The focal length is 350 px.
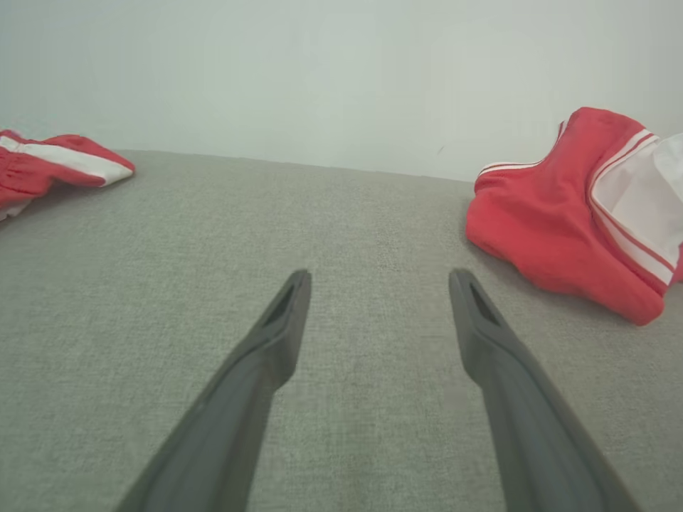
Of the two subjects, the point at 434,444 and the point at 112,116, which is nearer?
the point at 434,444

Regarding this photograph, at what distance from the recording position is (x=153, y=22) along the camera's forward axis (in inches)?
20.96

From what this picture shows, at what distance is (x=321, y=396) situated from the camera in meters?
0.186

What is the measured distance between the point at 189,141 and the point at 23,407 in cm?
53.4

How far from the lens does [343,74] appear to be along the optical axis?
57.6 centimetres

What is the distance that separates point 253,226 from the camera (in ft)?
1.001

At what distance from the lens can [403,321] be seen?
228 millimetres

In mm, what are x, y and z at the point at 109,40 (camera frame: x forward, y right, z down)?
(541, -344, -322)

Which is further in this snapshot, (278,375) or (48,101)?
(48,101)

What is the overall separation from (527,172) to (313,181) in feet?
0.739

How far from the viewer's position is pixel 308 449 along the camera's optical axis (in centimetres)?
16.6

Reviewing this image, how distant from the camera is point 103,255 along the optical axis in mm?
262

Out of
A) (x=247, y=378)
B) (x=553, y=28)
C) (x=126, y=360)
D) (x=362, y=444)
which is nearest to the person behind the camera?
(x=247, y=378)

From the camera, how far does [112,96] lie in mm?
580

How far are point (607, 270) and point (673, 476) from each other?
131 mm

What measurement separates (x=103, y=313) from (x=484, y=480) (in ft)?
0.774

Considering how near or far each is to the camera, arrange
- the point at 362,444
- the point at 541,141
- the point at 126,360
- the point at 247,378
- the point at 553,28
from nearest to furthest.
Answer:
the point at 247,378, the point at 362,444, the point at 126,360, the point at 553,28, the point at 541,141

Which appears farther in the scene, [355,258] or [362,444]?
[355,258]

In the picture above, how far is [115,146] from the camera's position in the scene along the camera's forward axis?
619 millimetres

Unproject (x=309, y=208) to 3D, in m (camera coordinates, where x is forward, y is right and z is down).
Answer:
(0.340, -0.030, -0.045)

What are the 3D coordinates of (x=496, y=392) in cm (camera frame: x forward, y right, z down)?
(7.2, 3.5, 3.0)

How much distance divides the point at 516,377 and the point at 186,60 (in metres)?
0.650
